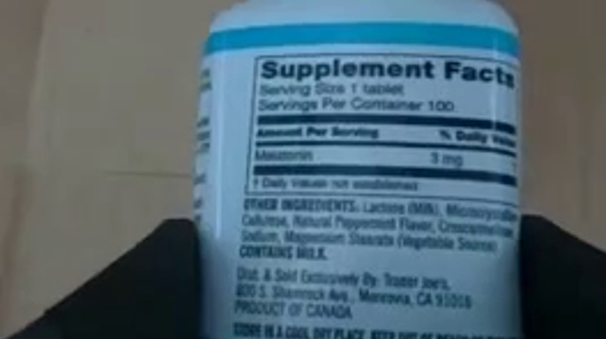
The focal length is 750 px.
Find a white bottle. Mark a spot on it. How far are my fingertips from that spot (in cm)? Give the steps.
Where the fingertips would meet: at (359, 257), depth ≈ 11.0 cm
White bottle: at (358, 127), depth ≈ 10.2 cm
Ahead = object depth − fingertip depth = 10.2 − 11.0 = -0.8 cm
Right of the fingertips ≈ -0.1 cm
Down from the fingertips ≈ -1.9 cm
Straight-line distance = √(ahead² + right² + down²) = √((-0.8)² + (-0.1)² + (-1.9)²) = 2.1 cm
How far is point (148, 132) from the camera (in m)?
0.141
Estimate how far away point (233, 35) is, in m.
0.108
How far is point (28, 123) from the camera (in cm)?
14.3
